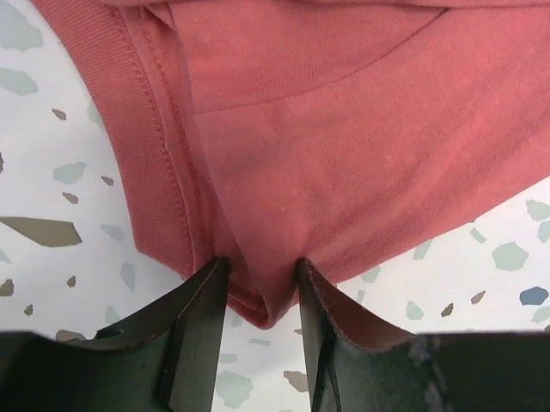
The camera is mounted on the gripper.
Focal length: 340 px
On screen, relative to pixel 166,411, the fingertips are higher.
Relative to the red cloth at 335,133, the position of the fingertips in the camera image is lower.
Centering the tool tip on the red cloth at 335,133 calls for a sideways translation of 3.0 centimetres right.
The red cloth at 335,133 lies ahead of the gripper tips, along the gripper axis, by 2.7 centimetres.
